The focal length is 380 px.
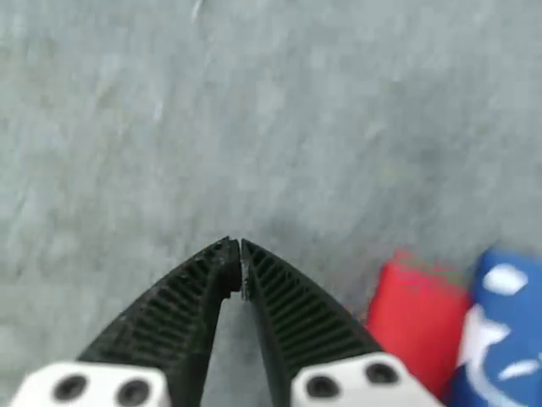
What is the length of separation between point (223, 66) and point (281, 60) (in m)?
0.025

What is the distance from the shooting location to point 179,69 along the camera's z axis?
152mm

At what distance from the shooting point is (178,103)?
150 mm

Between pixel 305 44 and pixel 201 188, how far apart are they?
0.247 ft

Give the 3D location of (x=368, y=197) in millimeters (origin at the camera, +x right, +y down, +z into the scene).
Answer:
(43, 0, 161)

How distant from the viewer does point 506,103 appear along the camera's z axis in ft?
0.582

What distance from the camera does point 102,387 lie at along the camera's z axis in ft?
0.236

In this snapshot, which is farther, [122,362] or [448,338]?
[448,338]

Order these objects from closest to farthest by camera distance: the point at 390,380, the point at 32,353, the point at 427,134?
the point at 390,380
the point at 32,353
the point at 427,134

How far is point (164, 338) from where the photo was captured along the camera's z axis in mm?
88

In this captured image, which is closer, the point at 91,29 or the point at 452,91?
the point at 91,29

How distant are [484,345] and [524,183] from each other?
8.3 centimetres

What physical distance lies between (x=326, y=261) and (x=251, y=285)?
0.156ft

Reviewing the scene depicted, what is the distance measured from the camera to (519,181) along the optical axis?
0.175 meters

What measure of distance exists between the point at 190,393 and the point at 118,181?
85mm

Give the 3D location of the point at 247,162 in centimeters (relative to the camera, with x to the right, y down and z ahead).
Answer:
(-0.7, -1.4, 15.3)

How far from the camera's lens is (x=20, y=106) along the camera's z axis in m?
0.140

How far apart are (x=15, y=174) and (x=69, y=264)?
37 mm

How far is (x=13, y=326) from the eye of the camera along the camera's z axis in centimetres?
13.2

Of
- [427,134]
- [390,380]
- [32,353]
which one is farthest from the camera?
[427,134]

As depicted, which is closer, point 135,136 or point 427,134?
point 135,136

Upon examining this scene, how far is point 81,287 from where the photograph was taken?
5.40 inches

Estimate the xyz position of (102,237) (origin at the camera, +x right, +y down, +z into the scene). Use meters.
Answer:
(-0.060, 0.015, 0.140)
